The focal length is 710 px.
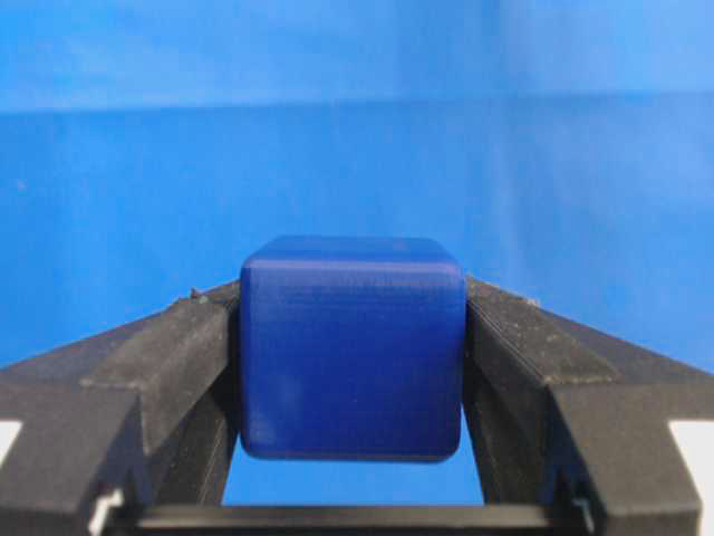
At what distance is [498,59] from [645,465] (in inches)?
12.46

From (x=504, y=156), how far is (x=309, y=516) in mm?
314

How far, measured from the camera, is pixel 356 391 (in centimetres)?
13.3

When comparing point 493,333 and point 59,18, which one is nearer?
point 493,333

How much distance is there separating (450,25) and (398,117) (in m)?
0.057

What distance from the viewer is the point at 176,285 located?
360 millimetres

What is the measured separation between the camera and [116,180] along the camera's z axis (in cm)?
36.3

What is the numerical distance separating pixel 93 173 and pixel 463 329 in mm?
282

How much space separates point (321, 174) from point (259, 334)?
24.2cm

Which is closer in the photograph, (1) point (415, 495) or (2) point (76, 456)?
(2) point (76, 456)

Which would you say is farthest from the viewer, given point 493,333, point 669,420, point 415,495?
point 415,495

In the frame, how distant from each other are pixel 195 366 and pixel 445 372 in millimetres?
46

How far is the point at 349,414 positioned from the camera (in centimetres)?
13.3

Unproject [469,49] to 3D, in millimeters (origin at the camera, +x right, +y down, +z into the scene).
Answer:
(65, -112, 372)

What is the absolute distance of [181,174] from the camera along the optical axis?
1.194ft

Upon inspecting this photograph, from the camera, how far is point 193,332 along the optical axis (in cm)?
11.8

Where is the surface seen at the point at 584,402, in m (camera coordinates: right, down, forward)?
(0.030, 0.018, 0.090)

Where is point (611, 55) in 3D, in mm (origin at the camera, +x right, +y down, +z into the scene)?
(141, -110, 374)

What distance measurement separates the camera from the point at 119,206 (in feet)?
1.187

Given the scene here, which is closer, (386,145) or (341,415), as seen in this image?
(341,415)

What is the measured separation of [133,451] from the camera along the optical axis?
3.67 inches

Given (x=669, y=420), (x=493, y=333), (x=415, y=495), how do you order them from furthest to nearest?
(x=415, y=495)
(x=493, y=333)
(x=669, y=420)

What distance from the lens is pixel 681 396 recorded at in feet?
0.295
